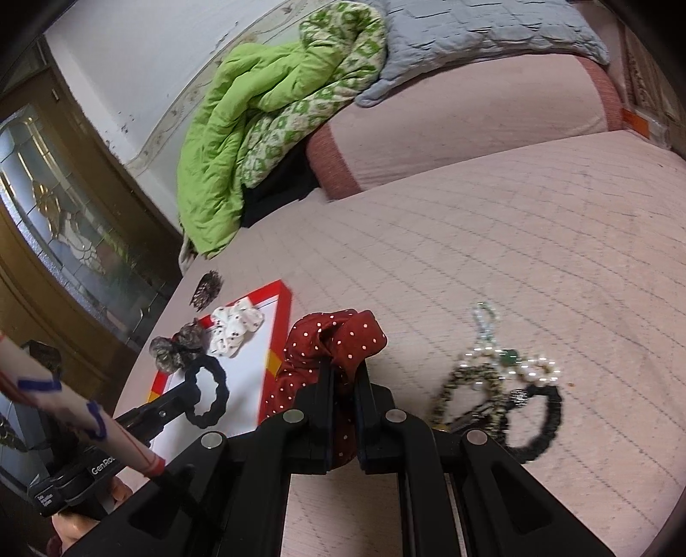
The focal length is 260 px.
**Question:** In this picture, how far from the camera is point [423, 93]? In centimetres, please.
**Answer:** Roughly 37.8 cm from the viewpoint.

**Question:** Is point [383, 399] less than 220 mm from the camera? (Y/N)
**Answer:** Y

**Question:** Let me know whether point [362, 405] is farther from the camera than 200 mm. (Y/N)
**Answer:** N

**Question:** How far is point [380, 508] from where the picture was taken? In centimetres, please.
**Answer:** Close to 13.6 cm.

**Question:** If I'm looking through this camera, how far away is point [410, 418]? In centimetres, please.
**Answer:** Looks like 7.8 cm.

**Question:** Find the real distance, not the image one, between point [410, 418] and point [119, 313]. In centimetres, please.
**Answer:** 116.9 cm or so.

